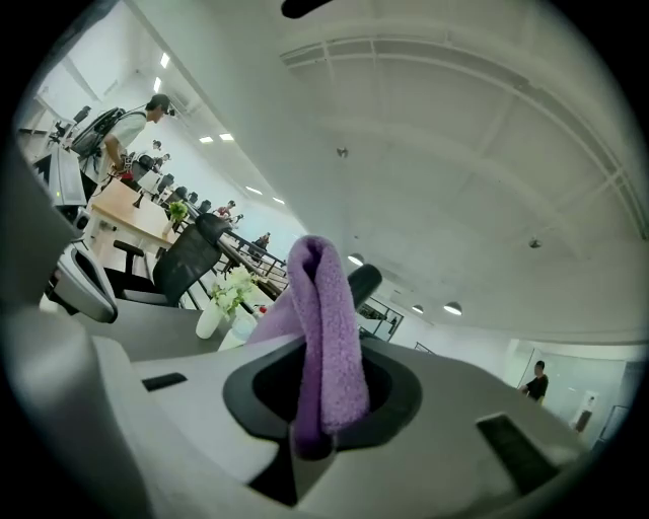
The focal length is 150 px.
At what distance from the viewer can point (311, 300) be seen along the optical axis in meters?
0.094

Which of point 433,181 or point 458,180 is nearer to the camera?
point 458,180

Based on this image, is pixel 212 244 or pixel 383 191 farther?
pixel 383 191

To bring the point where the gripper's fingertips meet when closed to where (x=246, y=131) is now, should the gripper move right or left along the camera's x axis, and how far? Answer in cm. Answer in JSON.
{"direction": "left", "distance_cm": 115.3}

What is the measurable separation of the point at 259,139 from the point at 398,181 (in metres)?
2.472

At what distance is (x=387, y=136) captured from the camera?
1.879m

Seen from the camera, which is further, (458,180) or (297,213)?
(297,213)

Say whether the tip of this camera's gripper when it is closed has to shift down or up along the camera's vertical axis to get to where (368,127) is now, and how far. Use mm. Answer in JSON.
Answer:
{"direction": "up", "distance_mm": 2022}

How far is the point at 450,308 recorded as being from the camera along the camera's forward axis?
3.116 metres

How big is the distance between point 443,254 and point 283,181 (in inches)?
163.38

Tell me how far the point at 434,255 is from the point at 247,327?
440.1 cm

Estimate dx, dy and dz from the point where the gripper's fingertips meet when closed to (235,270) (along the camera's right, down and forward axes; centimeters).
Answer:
(-31.0, 0.0, 38.2)

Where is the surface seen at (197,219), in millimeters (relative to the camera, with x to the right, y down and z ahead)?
(-947, -263, 909)

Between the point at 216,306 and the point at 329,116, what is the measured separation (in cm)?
291.7

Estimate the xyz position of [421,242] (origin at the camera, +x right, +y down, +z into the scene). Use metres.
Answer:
(2.388, -0.312, 3.459)

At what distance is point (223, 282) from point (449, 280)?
5.375 metres

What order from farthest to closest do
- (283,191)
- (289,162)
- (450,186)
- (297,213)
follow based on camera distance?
(297,213) > (283,191) > (289,162) > (450,186)

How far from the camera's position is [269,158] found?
230.1cm

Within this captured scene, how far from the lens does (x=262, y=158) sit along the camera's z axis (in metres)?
2.231

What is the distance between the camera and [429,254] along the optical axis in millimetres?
3630

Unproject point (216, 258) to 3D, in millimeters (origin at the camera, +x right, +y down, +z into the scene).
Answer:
(-656, 23, 799)

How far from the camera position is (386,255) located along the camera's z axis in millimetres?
4973

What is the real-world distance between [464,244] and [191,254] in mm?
4316

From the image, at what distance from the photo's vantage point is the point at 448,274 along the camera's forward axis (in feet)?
12.152

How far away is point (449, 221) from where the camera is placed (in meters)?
2.486

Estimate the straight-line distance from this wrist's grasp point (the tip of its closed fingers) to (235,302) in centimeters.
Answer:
47.0

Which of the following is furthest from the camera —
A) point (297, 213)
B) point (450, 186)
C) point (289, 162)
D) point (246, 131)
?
point (297, 213)
